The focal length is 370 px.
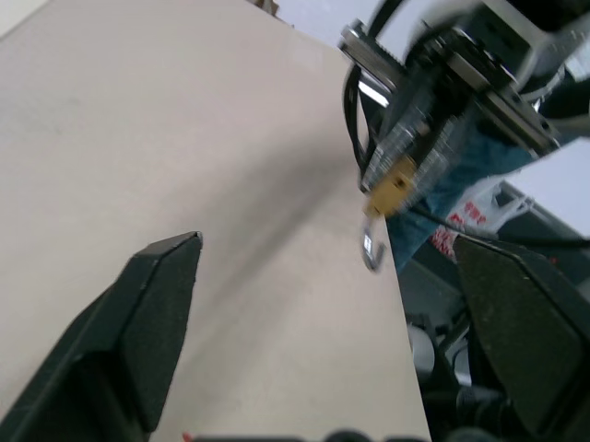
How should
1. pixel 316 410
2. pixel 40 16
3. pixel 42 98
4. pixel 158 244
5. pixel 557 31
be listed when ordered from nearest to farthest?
pixel 158 244, pixel 557 31, pixel 316 410, pixel 42 98, pixel 40 16

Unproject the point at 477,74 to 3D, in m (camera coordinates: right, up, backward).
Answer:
(0.077, 0.062, -0.152)

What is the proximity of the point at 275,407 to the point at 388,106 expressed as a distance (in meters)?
0.173

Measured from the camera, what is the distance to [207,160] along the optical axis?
12.09 inches

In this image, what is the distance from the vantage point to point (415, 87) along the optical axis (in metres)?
0.152

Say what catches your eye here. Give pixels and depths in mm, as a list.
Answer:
- padlock (395, 188): 132 mm

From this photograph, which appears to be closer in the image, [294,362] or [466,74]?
[466,74]

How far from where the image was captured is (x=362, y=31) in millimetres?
172

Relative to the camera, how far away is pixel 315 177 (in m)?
0.356

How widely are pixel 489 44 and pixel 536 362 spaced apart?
134 mm

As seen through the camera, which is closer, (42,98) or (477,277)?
(477,277)

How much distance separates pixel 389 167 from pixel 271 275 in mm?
150

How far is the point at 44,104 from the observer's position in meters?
0.267

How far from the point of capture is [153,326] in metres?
0.069

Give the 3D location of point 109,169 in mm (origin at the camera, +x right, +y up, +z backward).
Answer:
(-132, 37, -258)

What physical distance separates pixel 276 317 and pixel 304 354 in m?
0.030

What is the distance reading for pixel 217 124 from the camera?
0.340 meters

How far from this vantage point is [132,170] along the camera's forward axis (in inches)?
10.51
